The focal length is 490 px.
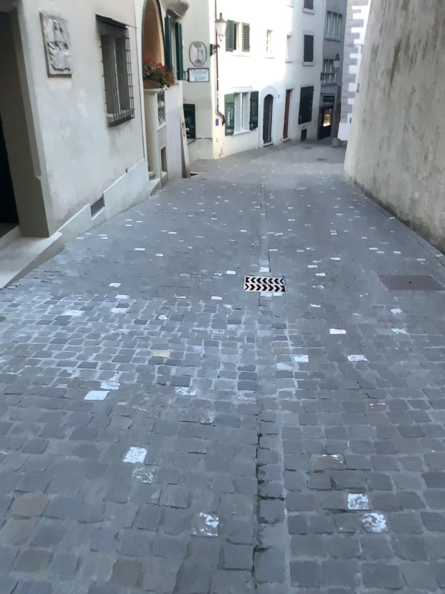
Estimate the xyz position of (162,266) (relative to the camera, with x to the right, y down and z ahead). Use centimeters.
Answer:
(-58, -23, 479)

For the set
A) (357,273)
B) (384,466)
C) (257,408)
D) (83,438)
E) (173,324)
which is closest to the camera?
(384,466)

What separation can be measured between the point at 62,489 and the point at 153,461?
36cm

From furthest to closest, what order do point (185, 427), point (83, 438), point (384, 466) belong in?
point (185, 427)
point (83, 438)
point (384, 466)

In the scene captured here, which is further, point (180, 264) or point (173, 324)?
point (180, 264)

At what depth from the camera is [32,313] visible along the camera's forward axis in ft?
11.6

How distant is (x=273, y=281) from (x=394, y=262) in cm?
135

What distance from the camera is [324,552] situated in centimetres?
157

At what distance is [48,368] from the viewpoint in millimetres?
2691

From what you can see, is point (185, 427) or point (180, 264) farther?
point (180, 264)

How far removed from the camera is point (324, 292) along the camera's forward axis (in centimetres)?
412

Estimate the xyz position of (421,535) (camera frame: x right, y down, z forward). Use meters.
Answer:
(0.67, 0.81, 1.63)

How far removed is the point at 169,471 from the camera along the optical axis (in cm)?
193

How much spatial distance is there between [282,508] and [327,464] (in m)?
0.32

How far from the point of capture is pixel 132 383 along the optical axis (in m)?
2.59

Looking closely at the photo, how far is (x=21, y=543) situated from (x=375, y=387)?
5.90 ft

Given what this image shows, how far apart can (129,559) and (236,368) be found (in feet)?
4.60

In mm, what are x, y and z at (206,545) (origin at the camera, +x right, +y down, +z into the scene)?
(-50, 826, 1595)

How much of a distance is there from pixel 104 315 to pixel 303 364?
4.89ft

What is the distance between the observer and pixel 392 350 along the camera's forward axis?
9.90 feet

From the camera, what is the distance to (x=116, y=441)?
6.87 feet

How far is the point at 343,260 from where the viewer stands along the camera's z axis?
195 inches
